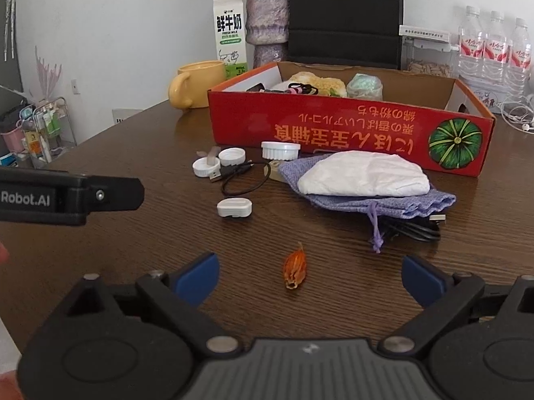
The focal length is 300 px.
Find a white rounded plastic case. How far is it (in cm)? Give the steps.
Location: (234, 208)
Edge pixels: (216, 208), (252, 208)
Size in the image = 252 - 216 = 36 px
Real size ~ 2.9 cm
Distance from the camera = focal length * real size / size in the image = 300 * 2.9 / 36 = 24.2 cm
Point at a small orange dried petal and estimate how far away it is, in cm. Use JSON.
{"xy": [295, 271], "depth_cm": 18.3}
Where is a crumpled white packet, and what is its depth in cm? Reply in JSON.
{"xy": [363, 180], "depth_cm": 25.2}
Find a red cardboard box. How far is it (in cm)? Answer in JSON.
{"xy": [331, 140], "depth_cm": 32.5}
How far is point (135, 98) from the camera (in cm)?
106.3
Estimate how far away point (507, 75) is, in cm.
55.2
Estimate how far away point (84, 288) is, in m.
0.067
